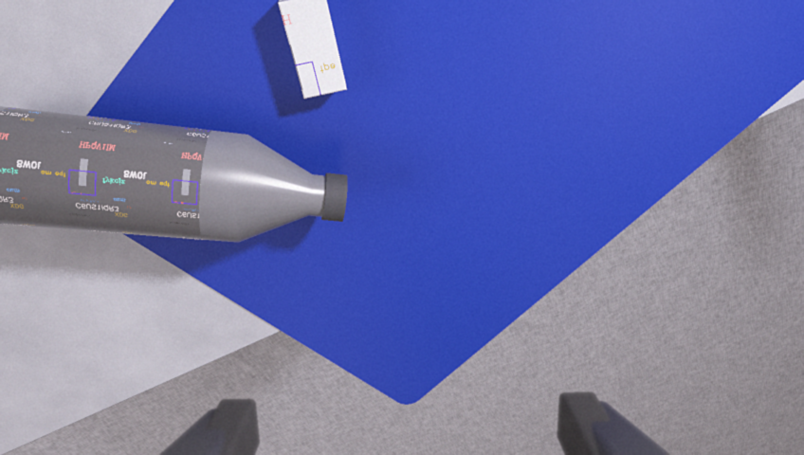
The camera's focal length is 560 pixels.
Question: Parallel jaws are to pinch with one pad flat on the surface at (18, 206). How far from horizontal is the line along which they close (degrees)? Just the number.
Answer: 77

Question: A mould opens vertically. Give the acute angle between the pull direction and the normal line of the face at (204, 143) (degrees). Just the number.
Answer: 71

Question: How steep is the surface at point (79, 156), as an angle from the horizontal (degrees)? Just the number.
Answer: 40

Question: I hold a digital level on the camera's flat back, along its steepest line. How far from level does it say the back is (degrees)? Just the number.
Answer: 30

